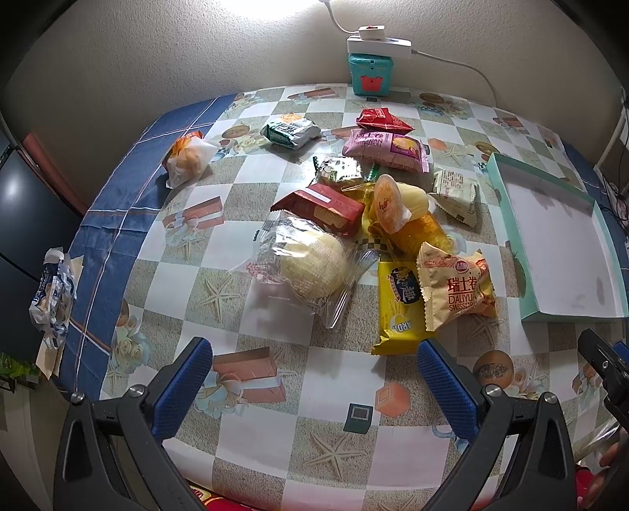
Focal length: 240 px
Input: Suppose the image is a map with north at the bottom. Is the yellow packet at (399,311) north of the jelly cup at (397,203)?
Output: yes
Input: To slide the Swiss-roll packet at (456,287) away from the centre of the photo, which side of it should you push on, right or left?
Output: left
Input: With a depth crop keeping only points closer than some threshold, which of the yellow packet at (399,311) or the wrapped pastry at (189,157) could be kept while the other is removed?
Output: the yellow packet
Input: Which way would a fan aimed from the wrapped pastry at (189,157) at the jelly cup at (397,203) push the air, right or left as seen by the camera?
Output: right
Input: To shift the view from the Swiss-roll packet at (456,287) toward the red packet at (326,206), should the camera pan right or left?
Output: left
